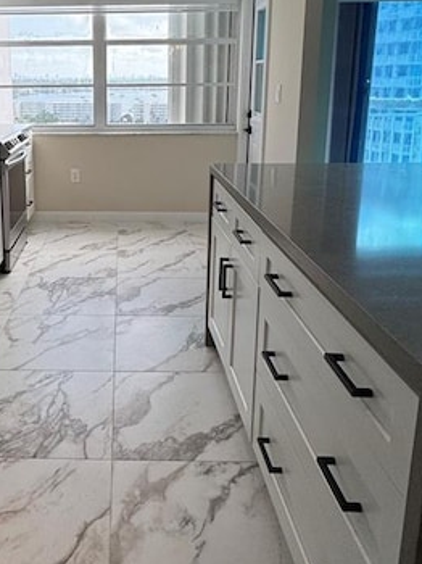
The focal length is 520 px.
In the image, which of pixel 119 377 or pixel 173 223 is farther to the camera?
pixel 173 223

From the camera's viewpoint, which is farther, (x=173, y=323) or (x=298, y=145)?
(x=298, y=145)

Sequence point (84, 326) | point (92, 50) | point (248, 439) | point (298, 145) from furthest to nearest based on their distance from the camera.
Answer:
1. point (92, 50)
2. point (298, 145)
3. point (84, 326)
4. point (248, 439)

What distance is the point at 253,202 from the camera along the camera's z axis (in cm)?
180

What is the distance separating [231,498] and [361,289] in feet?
3.64

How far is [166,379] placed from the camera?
2.57 metres

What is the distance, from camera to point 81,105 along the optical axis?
16.0 feet

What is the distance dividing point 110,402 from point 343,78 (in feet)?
9.69

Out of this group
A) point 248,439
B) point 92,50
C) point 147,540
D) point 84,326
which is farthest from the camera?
point 92,50

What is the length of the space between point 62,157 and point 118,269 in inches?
66.7

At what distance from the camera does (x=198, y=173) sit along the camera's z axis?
5142 mm

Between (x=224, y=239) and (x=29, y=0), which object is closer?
(x=224, y=239)

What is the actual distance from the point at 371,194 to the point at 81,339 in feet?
5.41

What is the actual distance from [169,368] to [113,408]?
16.4 inches

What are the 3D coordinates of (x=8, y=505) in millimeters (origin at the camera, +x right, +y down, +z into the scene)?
(-686, 724, 1783)

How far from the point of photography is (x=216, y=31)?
4.83 m

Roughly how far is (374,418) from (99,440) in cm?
135

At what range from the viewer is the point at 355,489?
1157 mm

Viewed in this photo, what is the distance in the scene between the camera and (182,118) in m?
5.13

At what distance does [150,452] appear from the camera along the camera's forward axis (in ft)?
6.89

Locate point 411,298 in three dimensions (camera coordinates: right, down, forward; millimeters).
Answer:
(349, 14, 1077)

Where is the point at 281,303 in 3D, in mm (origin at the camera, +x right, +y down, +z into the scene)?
(176, 42, 1567)

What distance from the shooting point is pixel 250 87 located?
191 inches
